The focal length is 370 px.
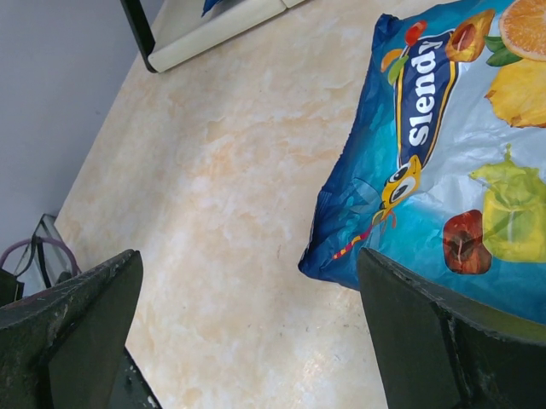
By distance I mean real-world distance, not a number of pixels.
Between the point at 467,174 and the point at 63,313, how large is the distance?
16.9 cm

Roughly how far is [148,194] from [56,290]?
358 millimetres

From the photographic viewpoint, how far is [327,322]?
24.0 cm

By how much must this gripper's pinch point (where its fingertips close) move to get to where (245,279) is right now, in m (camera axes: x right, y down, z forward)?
(-0.013, 0.040, 0.149)

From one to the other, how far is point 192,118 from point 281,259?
0.769 feet

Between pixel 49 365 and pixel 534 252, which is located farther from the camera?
pixel 534 252

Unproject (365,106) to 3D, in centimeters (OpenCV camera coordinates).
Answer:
(6.6, -7.1, 26.8)

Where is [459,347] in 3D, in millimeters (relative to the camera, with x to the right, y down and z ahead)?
(39, 30, 78)

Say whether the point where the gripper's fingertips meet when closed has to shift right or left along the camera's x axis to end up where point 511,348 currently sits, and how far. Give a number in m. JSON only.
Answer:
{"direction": "right", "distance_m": 0.049}

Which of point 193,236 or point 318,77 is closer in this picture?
point 318,77

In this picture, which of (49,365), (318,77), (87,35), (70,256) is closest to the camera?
(49,365)

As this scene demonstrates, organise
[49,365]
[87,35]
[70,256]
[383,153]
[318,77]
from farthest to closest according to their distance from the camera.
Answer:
1. [87,35]
2. [70,256]
3. [318,77]
4. [383,153]
5. [49,365]

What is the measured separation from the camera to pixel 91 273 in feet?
0.361

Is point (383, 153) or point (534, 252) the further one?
point (383, 153)

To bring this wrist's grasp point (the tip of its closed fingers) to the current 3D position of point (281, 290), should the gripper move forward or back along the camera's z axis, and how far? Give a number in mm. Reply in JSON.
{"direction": "forward", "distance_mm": 123}

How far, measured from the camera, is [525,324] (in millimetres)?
80

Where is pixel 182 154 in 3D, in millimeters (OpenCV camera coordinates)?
(-104, -57, 421)

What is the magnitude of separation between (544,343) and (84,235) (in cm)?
56.1

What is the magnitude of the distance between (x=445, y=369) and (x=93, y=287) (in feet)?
0.304

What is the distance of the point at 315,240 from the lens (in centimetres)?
25.5

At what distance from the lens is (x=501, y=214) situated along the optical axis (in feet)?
0.513

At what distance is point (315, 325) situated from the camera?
24.5 cm

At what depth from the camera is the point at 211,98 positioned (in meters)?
0.423

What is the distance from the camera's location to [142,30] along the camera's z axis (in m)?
0.508

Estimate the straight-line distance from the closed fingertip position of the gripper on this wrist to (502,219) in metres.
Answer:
0.106

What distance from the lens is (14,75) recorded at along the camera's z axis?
1.807ft

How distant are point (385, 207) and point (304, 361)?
11.3 centimetres
